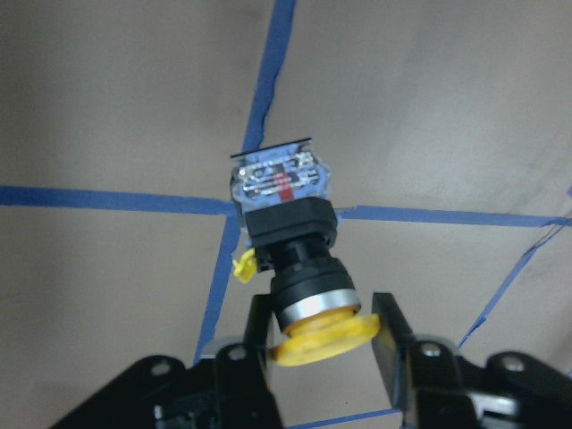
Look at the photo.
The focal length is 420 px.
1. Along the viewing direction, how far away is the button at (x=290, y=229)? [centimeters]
14.6 cm
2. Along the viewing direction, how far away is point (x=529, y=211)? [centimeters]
30.1 cm
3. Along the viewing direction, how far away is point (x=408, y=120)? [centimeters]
22.2 cm
